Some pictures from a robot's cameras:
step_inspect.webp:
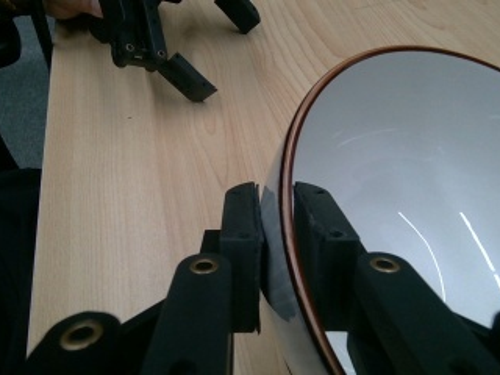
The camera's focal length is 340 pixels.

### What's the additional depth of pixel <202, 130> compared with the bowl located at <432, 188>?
Approx. 8.7 centimetres

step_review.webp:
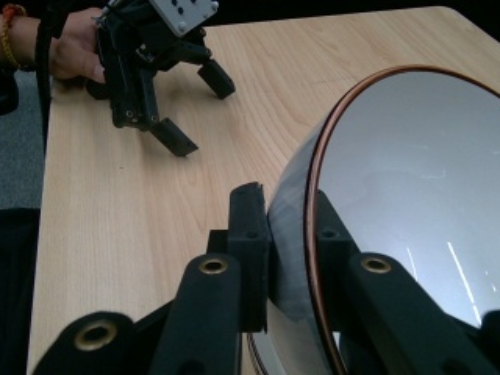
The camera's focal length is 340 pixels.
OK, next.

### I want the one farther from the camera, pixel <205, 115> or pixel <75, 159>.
Pixel <205, 115>

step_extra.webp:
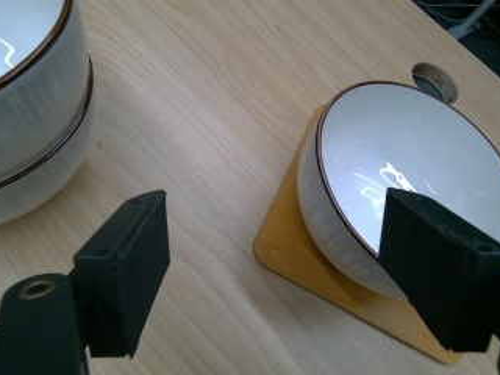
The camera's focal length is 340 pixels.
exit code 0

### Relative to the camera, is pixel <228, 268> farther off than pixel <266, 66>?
Nope

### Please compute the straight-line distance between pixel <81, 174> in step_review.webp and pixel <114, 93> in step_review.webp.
Approx. 8.0 centimetres

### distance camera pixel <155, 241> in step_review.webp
Approx. 26.4 centimetres

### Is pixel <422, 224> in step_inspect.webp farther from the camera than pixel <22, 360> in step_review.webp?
Nope

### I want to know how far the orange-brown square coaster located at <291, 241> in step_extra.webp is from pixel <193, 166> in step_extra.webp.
Approx. 7.5 centimetres

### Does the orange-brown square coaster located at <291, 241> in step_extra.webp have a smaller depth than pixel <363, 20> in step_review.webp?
Yep

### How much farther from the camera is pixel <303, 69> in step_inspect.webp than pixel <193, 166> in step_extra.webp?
7.8 centimetres

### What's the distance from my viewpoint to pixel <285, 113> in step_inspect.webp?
Approx. 26.3 centimetres

